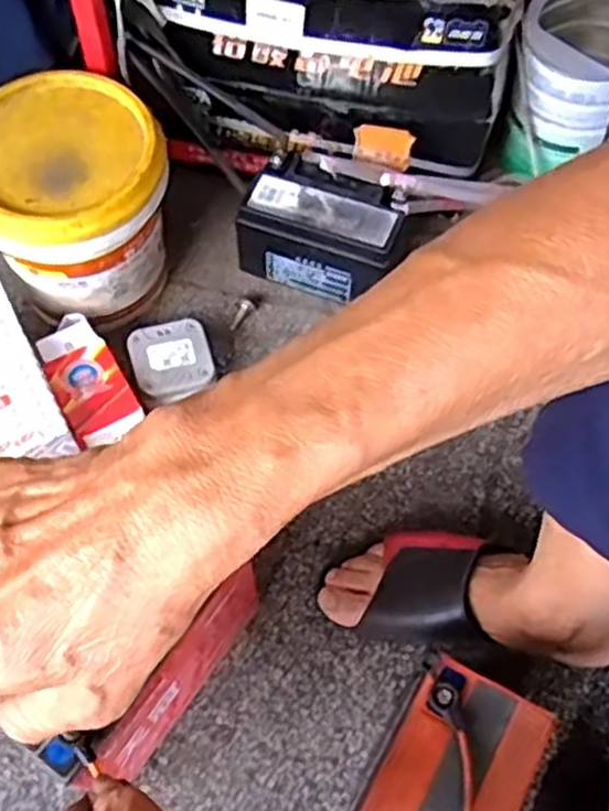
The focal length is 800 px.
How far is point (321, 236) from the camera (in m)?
0.730
